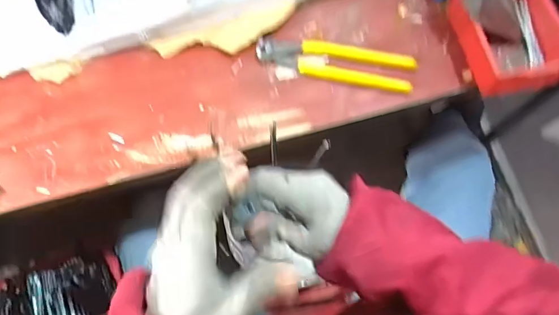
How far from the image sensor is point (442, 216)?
62.3cm

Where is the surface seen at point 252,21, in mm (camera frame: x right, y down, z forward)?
(-34, -174, 523)

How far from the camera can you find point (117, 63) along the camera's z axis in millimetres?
538

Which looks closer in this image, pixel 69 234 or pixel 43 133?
pixel 43 133

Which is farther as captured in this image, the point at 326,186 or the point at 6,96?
the point at 6,96

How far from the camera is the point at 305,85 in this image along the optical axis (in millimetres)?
519

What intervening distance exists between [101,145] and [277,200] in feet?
0.944

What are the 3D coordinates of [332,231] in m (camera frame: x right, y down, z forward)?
(0.042, 0.058, 0.321)

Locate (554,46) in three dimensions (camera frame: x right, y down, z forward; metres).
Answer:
(0.316, -0.128, 0.469)

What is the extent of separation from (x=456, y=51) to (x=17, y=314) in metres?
0.777

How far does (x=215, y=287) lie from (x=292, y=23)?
15.19 inches

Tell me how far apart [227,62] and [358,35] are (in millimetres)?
178

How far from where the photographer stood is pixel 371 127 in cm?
122.6

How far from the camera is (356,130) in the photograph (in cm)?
125.5

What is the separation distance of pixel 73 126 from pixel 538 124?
87.1 cm

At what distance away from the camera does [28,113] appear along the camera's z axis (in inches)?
20.59

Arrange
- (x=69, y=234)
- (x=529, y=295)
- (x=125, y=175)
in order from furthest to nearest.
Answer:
1. (x=69, y=234)
2. (x=125, y=175)
3. (x=529, y=295)

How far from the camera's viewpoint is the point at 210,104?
516 mm

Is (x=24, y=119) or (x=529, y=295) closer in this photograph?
(x=529, y=295)

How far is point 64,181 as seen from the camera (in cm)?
49.5

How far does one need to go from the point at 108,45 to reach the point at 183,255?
37.1 cm

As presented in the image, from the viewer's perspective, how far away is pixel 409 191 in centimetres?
69.0

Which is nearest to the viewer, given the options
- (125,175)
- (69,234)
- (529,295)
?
(529,295)
